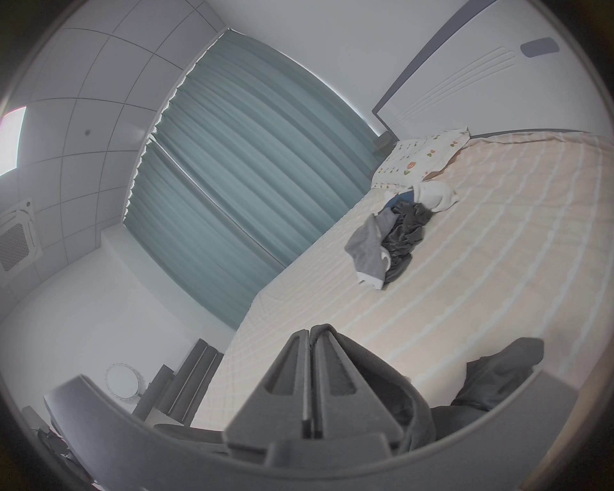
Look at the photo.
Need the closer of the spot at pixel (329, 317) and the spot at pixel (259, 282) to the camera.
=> The spot at pixel (329, 317)
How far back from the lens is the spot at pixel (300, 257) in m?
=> 1.49 m
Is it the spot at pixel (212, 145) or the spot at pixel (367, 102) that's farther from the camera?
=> The spot at pixel (212, 145)
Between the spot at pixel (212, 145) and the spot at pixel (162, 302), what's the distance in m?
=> 2.29 m
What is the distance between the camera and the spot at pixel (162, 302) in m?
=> 1.93 m
